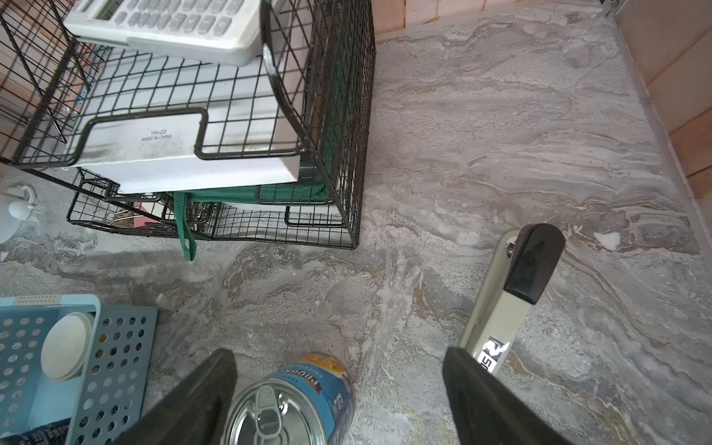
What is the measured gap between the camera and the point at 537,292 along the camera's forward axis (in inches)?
8.07

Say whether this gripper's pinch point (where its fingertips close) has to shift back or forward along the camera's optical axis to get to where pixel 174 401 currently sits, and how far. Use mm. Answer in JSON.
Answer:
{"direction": "back", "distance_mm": 29}

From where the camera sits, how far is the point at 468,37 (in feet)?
1.172

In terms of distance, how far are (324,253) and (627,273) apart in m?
0.310

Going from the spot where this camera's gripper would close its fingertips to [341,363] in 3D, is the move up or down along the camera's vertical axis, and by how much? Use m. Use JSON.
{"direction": "down", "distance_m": 0.100}

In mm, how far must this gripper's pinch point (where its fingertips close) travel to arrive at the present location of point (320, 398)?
127

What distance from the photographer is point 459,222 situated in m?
0.292

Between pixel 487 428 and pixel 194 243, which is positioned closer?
pixel 487 428

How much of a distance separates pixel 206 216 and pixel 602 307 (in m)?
0.476

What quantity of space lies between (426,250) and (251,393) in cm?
21.6

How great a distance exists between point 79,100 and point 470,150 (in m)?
0.380

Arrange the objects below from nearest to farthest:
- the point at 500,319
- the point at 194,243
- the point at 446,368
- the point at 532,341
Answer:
the point at 446,368, the point at 500,319, the point at 532,341, the point at 194,243

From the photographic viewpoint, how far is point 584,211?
26.3cm

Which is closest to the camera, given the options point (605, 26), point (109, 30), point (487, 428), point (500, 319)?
point (487, 428)

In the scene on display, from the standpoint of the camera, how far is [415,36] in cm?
38.0

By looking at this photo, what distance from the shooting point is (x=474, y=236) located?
283 mm

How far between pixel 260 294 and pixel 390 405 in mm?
194

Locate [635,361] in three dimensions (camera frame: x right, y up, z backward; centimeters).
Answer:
(26.3, -11.9, -22.2)

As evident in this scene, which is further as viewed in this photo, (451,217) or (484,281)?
(451,217)

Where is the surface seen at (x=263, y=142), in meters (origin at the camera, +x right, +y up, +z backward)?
(-0.040, 0.036, -0.126)

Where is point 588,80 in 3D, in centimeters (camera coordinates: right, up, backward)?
(29.9, 15.6, -29.9)

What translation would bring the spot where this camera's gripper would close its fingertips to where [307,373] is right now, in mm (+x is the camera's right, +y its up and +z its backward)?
(-30, -73, -119)

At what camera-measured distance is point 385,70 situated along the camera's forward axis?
37.7 cm

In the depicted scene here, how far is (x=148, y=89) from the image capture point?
0.162 meters

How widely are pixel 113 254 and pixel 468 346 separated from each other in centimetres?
53.2

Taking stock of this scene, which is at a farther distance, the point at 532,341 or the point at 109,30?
the point at 532,341

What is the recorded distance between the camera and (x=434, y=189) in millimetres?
309
